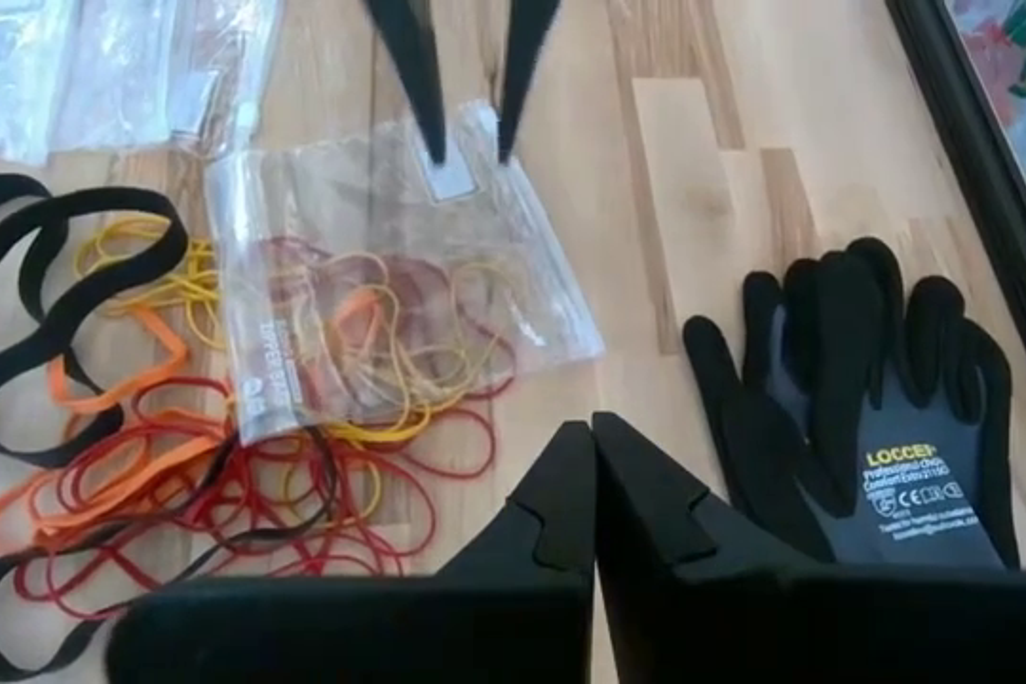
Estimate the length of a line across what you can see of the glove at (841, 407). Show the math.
True span ≈ 13.6 cm
Edge pixels: (707, 413), (1010, 400)
Apparent span = √((1010 − 707)² + (413 − 400)²) = 303 px
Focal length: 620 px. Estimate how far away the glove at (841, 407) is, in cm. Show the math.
Depth = focal length × true span / apparent span = 620 × 13.6 / 303 = 27.8 cm
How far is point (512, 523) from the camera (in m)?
0.067
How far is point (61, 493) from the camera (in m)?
0.248
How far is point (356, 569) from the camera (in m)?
0.251
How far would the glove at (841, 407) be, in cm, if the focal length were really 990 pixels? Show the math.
Depth = focal length × true span / apparent span = 990 × 13.6 / 303 = 44.4 cm
